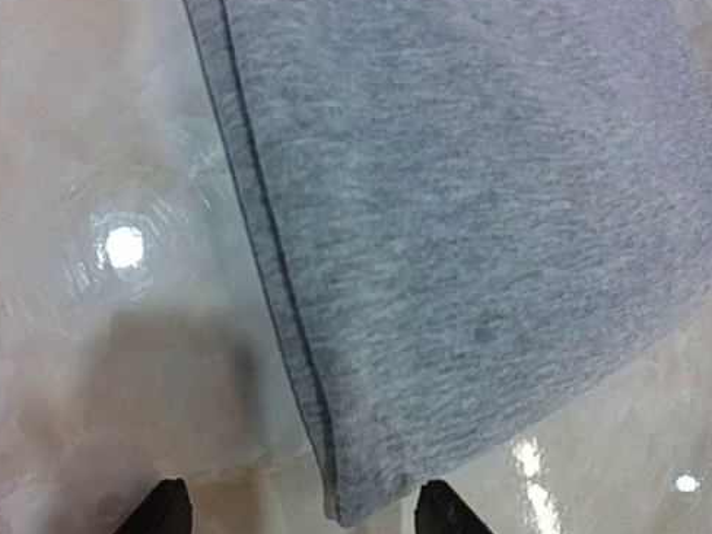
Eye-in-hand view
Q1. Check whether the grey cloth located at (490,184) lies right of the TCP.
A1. Yep.

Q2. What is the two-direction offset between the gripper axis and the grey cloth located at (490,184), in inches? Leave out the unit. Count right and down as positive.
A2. [2.0, -1.9]

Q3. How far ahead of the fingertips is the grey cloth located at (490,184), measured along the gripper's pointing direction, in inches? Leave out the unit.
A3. 2.5

